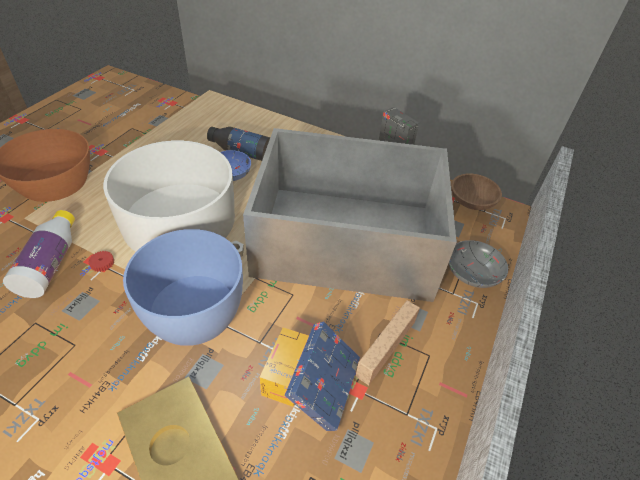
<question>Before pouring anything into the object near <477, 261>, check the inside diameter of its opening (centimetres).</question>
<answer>9 cm.</answer>
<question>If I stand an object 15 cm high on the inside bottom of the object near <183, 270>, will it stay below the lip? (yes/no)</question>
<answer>No.</answer>
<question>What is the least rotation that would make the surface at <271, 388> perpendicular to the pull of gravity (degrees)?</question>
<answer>90 degrees.</answer>
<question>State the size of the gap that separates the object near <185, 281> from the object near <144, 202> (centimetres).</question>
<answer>2 cm.</answer>
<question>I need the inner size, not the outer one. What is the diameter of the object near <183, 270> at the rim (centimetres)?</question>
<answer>15 cm.</answer>
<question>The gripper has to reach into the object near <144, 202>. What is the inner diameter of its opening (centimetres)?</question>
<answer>19 cm.</answer>
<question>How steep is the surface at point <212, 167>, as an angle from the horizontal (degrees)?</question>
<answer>89 degrees.</answer>
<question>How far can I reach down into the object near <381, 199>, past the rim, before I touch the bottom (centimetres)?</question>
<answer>13 cm.</answer>
